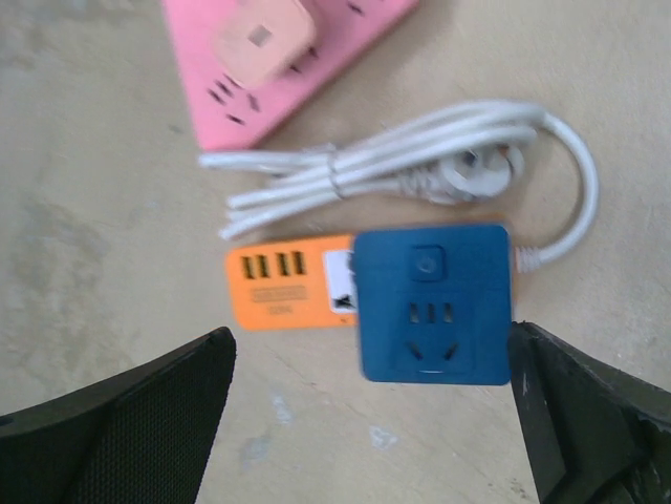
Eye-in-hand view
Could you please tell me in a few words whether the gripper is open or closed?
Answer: It is open.
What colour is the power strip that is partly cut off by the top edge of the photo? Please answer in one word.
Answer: Pink
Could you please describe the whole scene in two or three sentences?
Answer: A power strip with a blue socket section and an orange section with USB-style ports lies on a worn, greyish-beige surface, with its white cable bundled beside it. Part of a pink power strip is visible at the top of the photo. Two dark gripper fingers reach in from the lower left and lower right.
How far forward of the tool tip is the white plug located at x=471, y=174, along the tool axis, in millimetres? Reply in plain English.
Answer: About 87 millimeters along the axis.
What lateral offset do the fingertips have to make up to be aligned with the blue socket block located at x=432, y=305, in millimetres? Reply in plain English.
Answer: 19 millimeters to the right, roughly.
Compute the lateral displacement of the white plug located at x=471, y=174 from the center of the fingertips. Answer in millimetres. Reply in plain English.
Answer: About 41 millimeters to the right.
